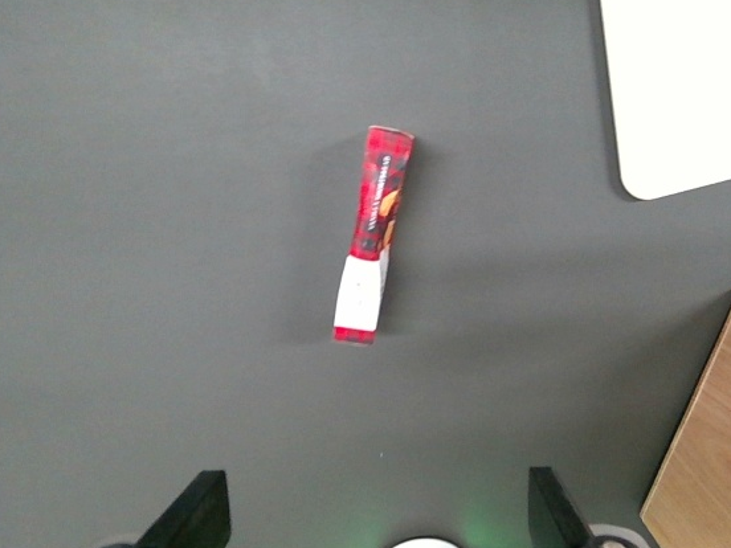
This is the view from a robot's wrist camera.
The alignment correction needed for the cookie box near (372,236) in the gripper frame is 2 centimetres left and 6 centimetres up.
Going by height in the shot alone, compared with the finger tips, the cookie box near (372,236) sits higher.
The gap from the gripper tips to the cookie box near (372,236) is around 35 centimetres.
